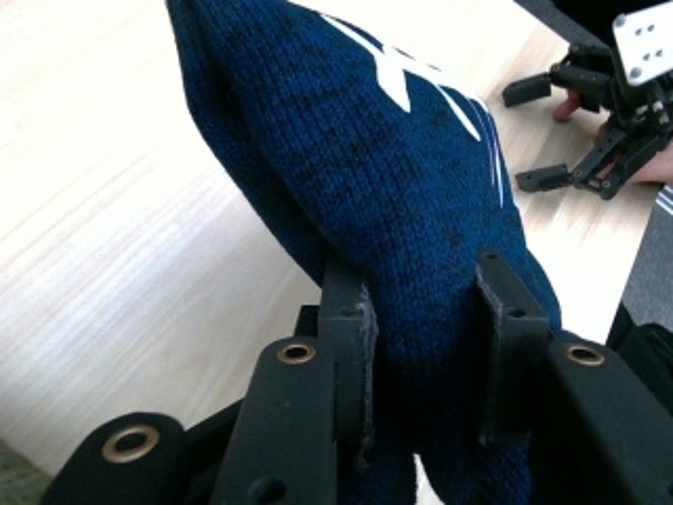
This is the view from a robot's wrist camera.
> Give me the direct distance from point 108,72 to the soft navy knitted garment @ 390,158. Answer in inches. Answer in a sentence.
My estimate is 12.4 inches.
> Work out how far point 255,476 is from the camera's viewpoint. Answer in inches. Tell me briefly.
1.9 inches or so.
